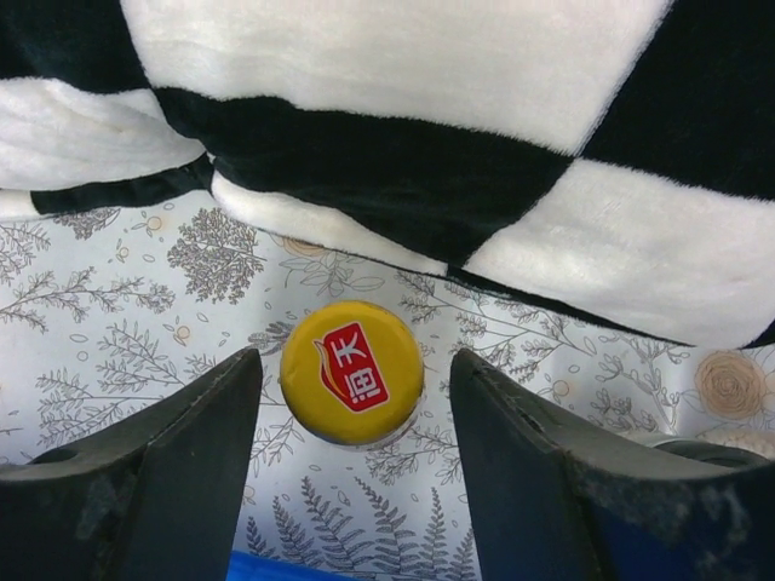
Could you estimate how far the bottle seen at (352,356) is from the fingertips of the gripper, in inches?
approximately 1.3 inches
